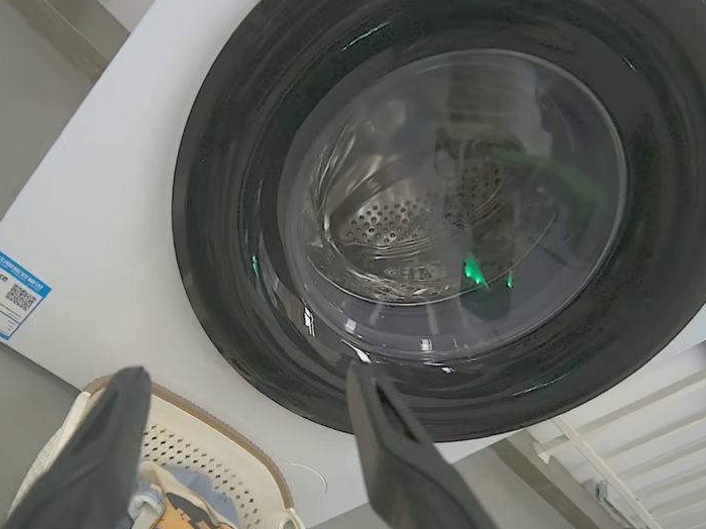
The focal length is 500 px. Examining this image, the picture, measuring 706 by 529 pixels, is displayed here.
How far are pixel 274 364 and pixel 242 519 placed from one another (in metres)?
0.21

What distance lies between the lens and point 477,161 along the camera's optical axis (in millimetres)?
488

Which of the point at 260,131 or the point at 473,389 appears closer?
the point at 260,131

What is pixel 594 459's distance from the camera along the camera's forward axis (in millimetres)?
1940

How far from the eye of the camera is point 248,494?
0.57m

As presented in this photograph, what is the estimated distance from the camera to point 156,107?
0.38m

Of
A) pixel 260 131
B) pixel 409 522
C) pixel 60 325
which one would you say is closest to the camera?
pixel 409 522

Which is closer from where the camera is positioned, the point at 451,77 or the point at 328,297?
the point at 451,77

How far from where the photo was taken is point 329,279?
1.728 feet

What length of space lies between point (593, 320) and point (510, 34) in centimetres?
28.1

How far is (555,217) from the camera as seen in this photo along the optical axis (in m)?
0.51

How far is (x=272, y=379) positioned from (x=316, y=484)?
0.822 feet

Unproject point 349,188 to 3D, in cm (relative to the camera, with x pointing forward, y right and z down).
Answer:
(48.8, -0.4, -7.1)

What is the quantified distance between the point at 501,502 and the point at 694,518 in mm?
1253

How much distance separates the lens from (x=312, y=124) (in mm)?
412

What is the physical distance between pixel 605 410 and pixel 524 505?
416 mm

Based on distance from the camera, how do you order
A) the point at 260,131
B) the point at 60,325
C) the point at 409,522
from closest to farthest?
the point at 409,522 < the point at 260,131 < the point at 60,325

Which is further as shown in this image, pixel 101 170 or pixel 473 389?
pixel 473 389

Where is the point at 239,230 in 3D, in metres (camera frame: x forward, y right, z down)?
(0.427, -0.098, -0.029)

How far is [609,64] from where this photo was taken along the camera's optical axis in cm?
41.3

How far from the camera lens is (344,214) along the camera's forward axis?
502 mm

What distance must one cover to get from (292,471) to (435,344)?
272mm

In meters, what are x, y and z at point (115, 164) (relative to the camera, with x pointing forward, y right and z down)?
(0.402, -0.201, -0.086)
